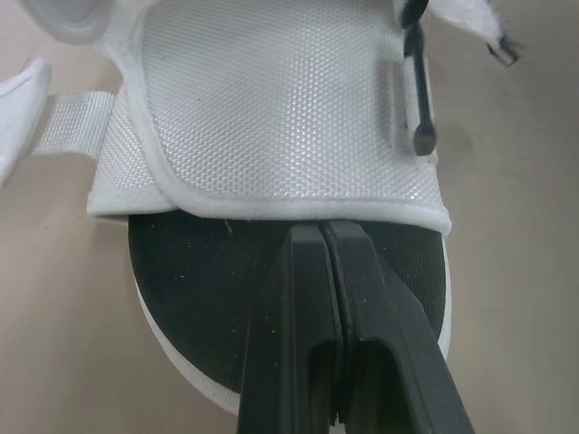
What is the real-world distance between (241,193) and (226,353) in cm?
4.3

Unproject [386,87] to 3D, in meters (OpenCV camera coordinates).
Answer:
(0.028, -0.038, 0.103)

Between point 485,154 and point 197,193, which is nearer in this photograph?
point 197,193

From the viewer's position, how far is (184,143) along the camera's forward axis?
0.351 feet

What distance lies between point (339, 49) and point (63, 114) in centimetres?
9.3

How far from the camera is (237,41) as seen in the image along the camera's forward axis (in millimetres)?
114

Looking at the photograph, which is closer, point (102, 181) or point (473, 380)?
point (473, 380)

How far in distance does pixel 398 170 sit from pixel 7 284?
0.506ft

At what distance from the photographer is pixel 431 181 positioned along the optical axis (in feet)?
0.34

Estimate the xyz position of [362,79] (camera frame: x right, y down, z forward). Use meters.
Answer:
(0.021, -0.041, 0.103)

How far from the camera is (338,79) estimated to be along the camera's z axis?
10.3cm

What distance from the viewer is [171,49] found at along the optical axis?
118 mm

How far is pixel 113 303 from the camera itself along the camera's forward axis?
0.402 feet

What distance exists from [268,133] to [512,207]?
0.09 meters

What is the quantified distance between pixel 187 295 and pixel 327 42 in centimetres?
8.6

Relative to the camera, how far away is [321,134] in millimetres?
98

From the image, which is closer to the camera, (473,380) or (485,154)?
(473,380)

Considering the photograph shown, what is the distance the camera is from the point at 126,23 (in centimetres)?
11.8

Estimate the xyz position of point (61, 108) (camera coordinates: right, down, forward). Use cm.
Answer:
(-7.7, -3.7, 11.6)

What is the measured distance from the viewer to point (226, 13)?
4.62 inches

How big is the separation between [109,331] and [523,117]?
181mm
